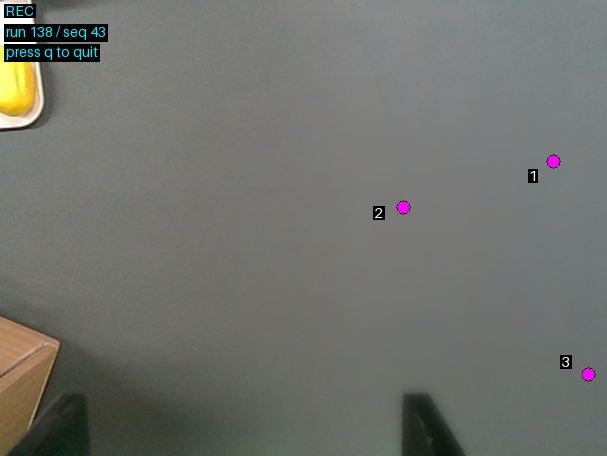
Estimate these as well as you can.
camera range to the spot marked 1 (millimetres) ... 677
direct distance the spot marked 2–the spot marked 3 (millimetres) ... 334
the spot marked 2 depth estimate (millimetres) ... 679
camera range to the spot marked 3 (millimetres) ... 723
